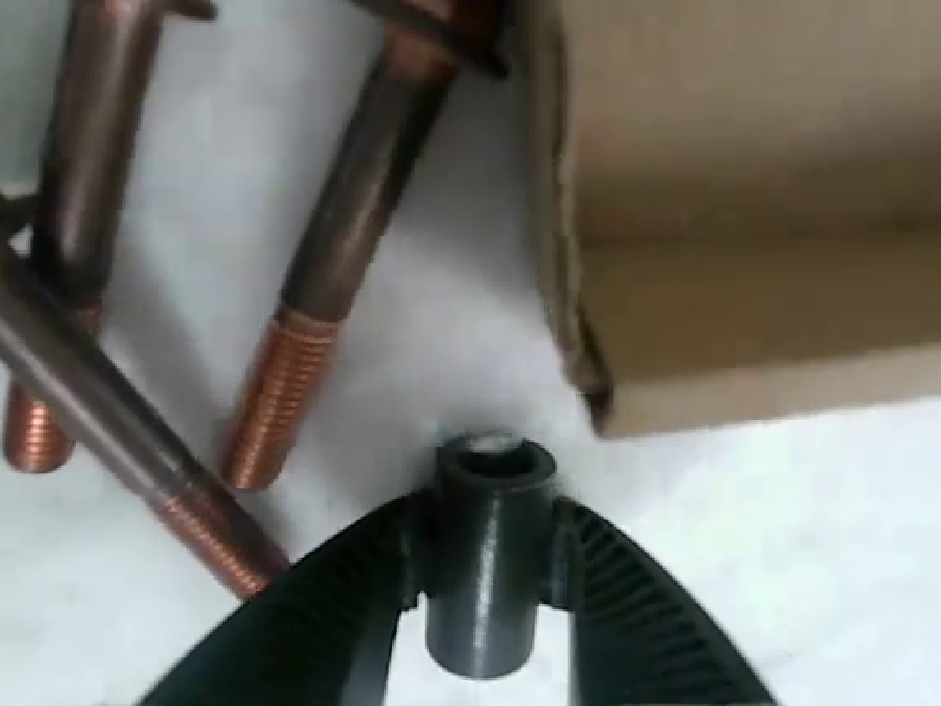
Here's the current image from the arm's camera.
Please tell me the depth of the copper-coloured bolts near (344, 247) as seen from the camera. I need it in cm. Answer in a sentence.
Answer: The copper-coloured bolts near (344, 247) appears at a camera distance of 9.9 centimeters.
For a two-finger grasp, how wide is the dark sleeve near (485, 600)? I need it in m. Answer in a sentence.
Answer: The real width of the dark sleeve near (485, 600) is roughly 0.018 meters.
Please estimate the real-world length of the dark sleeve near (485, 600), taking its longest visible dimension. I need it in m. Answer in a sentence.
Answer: Along its longest axis, the dark sleeve near (485, 600) measures 0.039 meters.
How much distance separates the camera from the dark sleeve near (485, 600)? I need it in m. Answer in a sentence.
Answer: From the lens, the dark sleeve near (485, 600) is about 0.114 meters away.
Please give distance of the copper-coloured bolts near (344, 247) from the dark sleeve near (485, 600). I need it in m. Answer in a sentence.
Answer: The copper-coloured bolts near (344, 247) and the dark sleeve near (485, 600) sit about 0.057 meters from each other.
